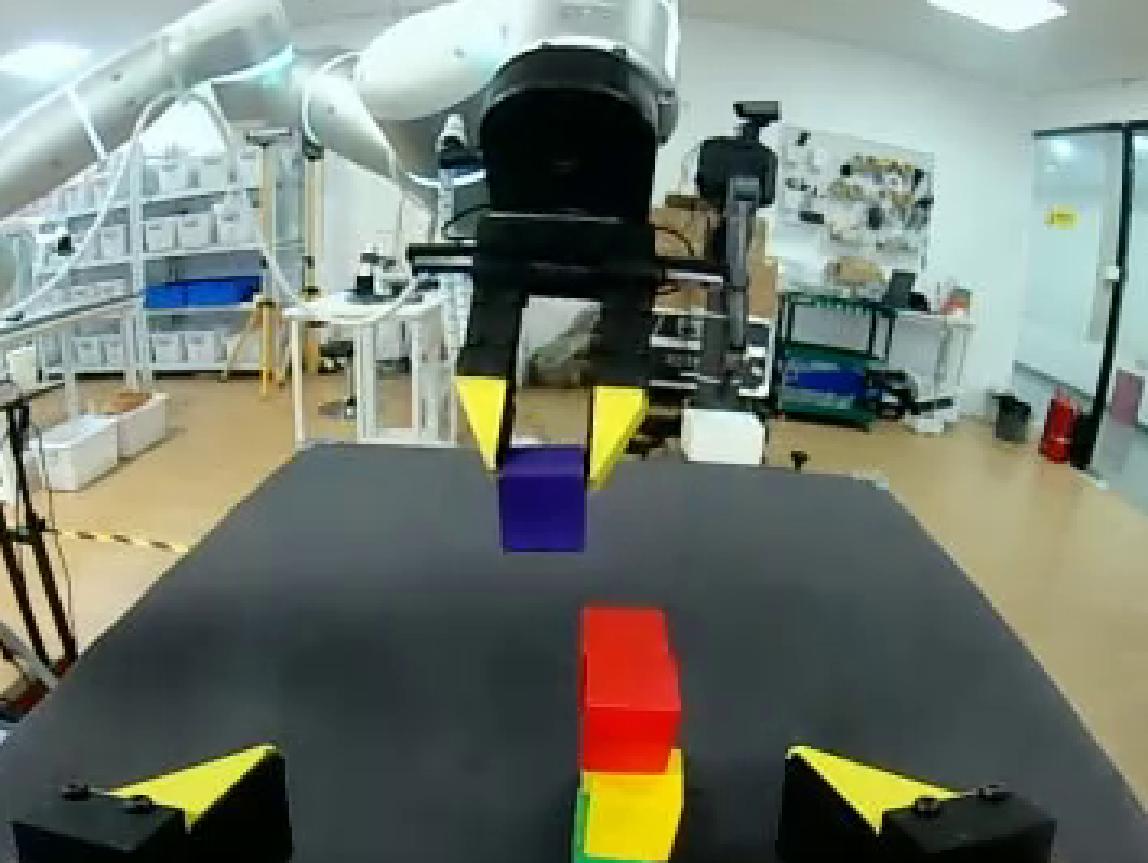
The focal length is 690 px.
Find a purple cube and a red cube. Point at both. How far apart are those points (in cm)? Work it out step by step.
Purple cube: pixel (543, 478), depth: about 23.7 cm
Red cube: pixel (627, 663), depth: about 22.9 cm
Gap across the image: about 6.9 cm
Depth gap = 23.7 - 22.9 = 0.8 cm
Total distance = sqrt(gap across the image^2 + depth gap^2) = sqrt(6.9^2 + 0.8^2) = 6.9 cm
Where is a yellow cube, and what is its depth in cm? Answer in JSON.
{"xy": [637, 809], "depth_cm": 20.8}
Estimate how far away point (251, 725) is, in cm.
34.3
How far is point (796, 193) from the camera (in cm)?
402.6
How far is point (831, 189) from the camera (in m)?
3.986
